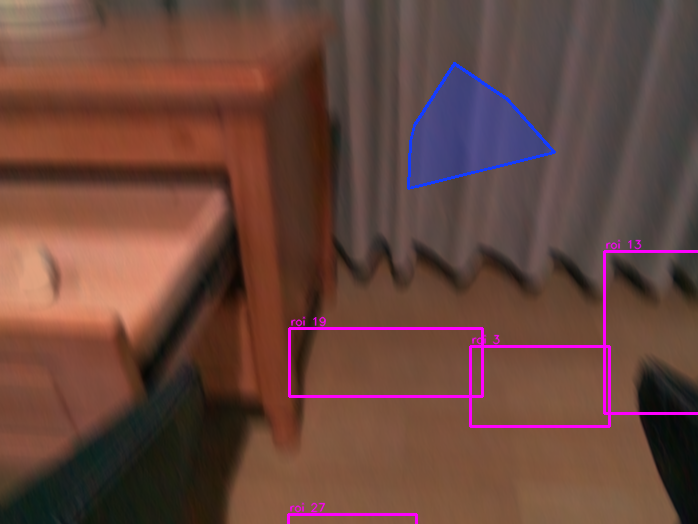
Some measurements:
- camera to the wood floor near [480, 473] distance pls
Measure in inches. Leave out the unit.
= 28
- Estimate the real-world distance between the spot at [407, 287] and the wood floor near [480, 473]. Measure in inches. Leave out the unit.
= 18
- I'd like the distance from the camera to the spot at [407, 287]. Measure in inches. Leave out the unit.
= 43
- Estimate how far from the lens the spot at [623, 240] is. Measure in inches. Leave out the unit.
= 40
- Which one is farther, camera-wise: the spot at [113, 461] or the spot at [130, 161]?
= spot at [130, 161]
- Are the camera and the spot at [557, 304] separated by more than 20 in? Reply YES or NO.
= YES
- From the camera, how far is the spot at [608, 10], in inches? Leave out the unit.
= 31
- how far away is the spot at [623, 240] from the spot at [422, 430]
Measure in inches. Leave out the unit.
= 23
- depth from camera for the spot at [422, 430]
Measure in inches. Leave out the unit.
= 30
